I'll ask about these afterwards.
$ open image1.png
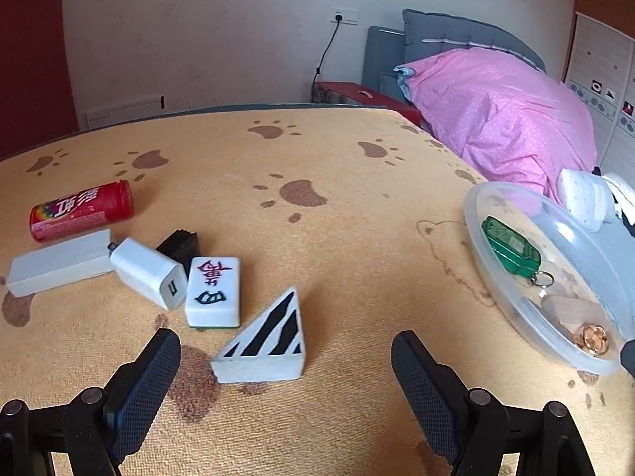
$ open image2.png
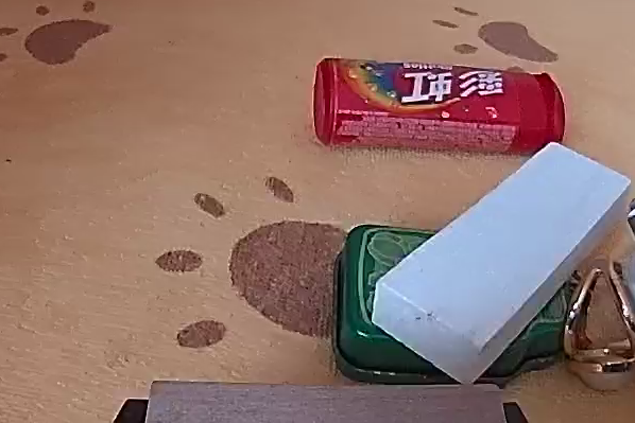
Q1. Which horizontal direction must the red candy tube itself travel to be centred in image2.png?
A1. left

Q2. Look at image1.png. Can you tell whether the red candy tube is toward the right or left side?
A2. left

